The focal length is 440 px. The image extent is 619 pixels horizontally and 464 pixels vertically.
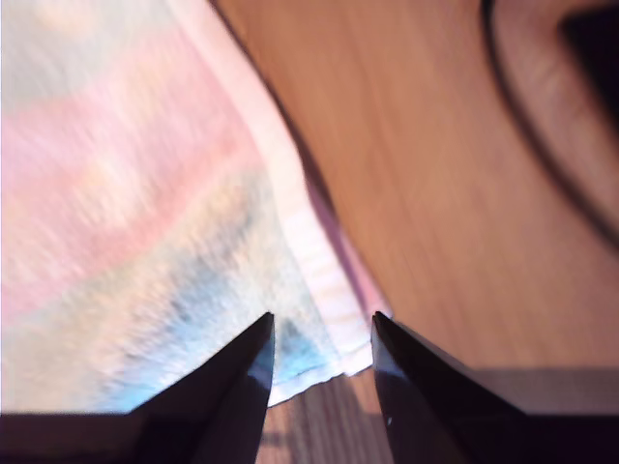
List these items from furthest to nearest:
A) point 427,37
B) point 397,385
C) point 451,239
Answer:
point 427,37 > point 451,239 > point 397,385

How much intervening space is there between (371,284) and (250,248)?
0.045 metres

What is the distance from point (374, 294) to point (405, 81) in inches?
3.30

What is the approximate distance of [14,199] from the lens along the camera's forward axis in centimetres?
17.2

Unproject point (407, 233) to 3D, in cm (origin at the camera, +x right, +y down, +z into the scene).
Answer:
(3.2, 0.0, 15.2)

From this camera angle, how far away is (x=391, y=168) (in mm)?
160

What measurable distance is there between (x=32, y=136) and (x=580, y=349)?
0.709ft

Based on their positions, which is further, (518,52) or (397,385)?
(518,52)

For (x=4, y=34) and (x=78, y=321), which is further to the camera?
(x=4, y=34)

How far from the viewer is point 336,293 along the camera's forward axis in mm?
149

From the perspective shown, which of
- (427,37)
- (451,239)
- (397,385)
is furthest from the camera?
(427,37)

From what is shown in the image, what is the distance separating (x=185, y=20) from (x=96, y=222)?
94 mm

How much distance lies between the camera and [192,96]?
0.178 metres

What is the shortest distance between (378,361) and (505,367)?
1.83 inches

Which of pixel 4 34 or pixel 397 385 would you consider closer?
pixel 397 385

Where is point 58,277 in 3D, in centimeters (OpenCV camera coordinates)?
(-9.4, 1.6, 16.1)

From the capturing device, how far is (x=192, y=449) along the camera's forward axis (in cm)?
6.9

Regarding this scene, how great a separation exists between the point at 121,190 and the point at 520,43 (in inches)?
6.43

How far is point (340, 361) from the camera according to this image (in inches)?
5.60

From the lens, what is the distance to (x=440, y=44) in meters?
0.173

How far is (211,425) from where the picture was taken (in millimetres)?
77

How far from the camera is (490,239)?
0.149 metres

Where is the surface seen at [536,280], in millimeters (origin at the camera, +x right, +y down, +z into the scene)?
(72, 15, 143)
